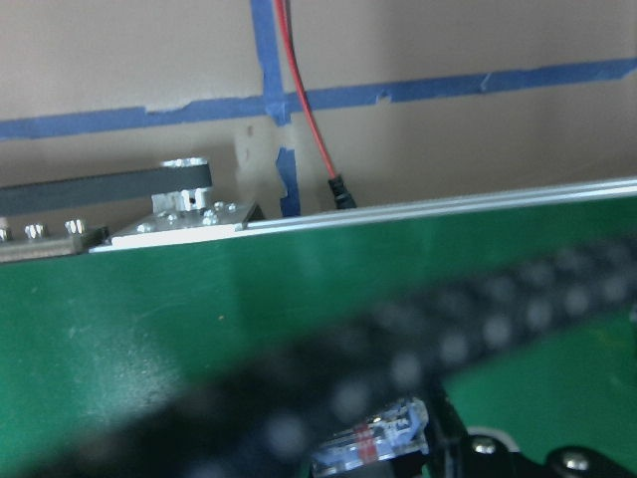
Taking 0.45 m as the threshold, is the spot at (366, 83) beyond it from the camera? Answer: No.
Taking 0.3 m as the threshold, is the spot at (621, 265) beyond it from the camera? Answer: No.
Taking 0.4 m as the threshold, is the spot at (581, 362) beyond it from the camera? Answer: No.
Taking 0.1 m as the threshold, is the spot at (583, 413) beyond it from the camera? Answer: Yes.
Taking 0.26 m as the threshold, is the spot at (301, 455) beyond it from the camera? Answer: No.
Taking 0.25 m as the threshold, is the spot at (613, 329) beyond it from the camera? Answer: No.
